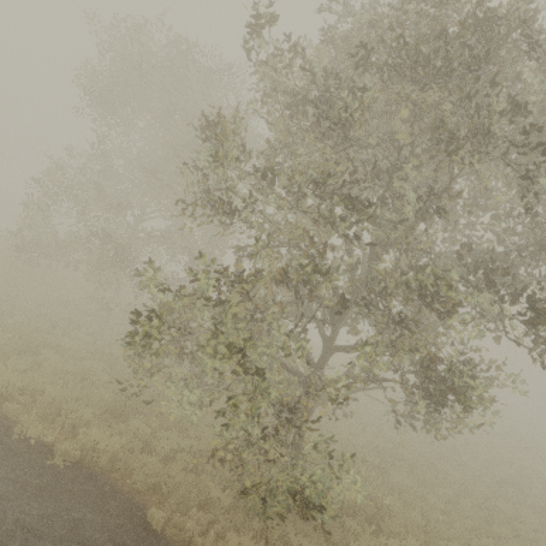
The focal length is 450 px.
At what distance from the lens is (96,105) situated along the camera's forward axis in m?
18.9

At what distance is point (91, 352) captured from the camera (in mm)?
14100

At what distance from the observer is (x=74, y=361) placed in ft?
41.8

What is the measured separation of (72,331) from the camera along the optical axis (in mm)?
14316

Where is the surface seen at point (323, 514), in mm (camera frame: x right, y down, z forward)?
(865, 4097, 7428)

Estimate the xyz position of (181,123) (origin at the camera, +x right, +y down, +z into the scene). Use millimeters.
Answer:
(-3589, -5887, 18506)

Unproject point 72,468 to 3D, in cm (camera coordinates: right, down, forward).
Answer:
(-369, 366, 832)

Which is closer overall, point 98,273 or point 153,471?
point 153,471

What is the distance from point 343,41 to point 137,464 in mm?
9597

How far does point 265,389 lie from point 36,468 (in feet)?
16.2

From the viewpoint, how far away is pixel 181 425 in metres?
11.7

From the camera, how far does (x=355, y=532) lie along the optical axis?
30.5 feet

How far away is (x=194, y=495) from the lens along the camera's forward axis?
819cm

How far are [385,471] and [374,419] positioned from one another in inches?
175

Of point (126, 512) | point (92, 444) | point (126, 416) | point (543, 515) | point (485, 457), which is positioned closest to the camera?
point (126, 512)

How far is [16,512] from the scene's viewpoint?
6.75 metres

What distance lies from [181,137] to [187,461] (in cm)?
1464

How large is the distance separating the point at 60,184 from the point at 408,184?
16.3 meters

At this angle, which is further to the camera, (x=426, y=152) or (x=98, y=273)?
(x=98, y=273)

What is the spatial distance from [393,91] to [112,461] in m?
8.27

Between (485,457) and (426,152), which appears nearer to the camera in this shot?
(426,152)

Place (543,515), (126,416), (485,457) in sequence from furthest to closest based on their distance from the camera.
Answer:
1. (485,457)
2. (543,515)
3. (126,416)

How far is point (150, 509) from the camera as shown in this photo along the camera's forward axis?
25.3 ft
